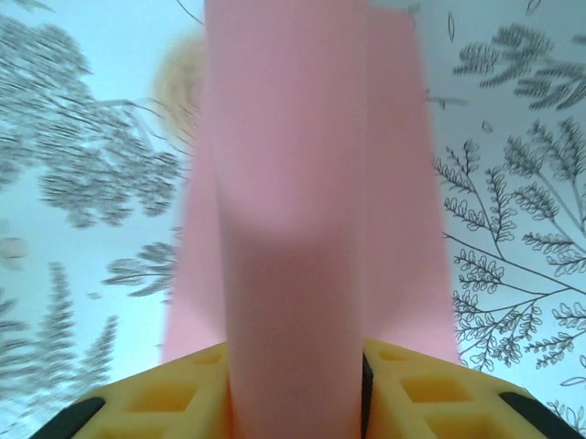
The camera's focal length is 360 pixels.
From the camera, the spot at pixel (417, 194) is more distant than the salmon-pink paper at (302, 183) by 7.3cm.
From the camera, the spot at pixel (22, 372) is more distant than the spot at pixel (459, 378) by 6.5cm.
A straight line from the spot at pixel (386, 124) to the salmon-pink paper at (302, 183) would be 8.2cm long.
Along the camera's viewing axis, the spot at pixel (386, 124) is 12.3cm out.
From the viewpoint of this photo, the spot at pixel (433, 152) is 12.4cm away.
